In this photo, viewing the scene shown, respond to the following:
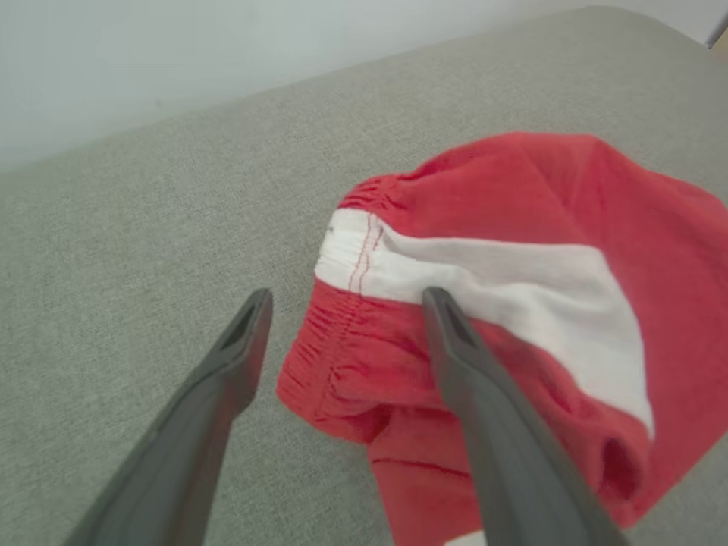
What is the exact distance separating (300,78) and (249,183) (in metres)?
0.310

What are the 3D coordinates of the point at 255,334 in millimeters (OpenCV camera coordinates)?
(-27, 15, 89)

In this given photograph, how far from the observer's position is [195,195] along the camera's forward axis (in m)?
0.232

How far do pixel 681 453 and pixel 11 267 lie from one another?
342mm

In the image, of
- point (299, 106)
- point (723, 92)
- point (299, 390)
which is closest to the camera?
point (299, 390)

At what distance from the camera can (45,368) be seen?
16.3 centimetres

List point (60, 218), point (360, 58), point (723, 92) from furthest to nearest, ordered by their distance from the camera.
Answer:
point (360, 58) > point (723, 92) > point (60, 218)

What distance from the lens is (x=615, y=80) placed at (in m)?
0.345

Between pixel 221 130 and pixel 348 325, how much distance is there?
22.9 cm

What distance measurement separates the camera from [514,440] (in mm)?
64

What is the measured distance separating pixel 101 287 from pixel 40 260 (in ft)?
0.162

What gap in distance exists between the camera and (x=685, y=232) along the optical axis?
0.486ft

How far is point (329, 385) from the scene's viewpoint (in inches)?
4.56

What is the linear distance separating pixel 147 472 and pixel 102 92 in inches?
17.88

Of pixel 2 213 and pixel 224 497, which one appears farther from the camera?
pixel 2 213

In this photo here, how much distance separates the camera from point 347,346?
0.383 ft

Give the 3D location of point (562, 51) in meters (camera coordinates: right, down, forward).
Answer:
(0.199, -0.223, 0.376)

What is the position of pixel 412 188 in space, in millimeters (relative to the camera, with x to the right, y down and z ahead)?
(17, -30, 130)

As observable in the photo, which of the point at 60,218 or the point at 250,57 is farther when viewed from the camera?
the point at 250,57

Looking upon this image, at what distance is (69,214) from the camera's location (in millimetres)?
220

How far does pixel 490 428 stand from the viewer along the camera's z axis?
0.222 ft

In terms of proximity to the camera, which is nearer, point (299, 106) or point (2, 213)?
point (2, 213)

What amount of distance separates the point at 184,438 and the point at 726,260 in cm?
19.7
